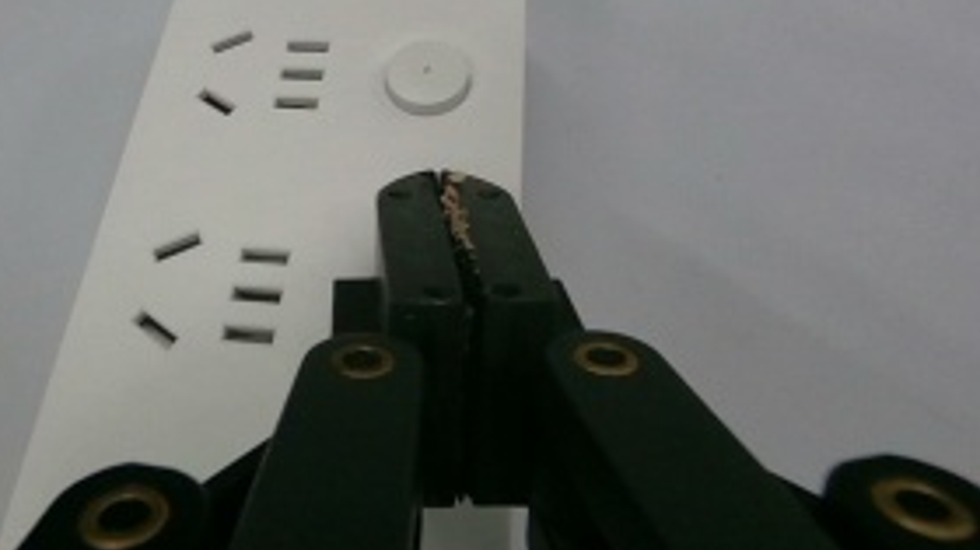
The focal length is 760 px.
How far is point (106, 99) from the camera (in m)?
0.176
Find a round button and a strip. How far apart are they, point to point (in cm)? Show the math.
Round button: pixel (428, 75), depth ≈ 12.9 cm
Strip: pixel (271, 159), depth ≈ 12.5 cm
Difference across the image ≈ 3.0 cm
Depth difference = 12.9 - 12.5 = 0.4 cm
Total distance = sqrt(difference across the image^2 + depth difference^2) = sqrt(3.0^2 + 0.4^2) = 3.0 cm
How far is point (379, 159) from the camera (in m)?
0.123
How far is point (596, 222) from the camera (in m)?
0.149
